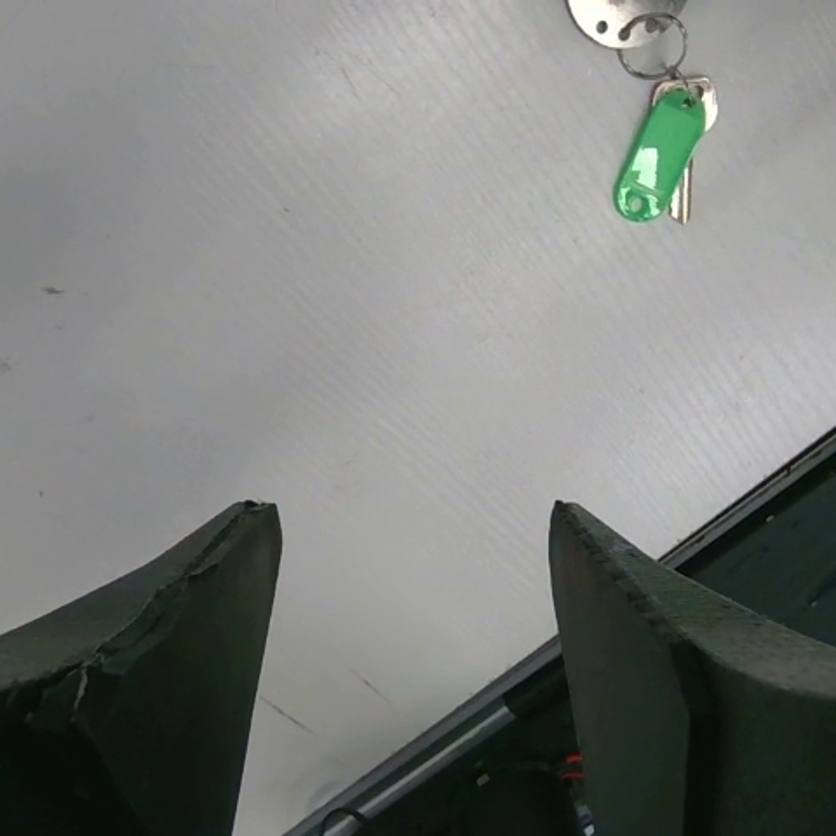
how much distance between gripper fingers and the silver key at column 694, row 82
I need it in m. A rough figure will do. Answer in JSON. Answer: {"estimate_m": 0.22}
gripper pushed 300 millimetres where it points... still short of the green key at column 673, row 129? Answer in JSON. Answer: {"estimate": false}
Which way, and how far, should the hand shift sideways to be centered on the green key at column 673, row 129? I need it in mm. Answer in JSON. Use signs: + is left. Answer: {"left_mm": -93}
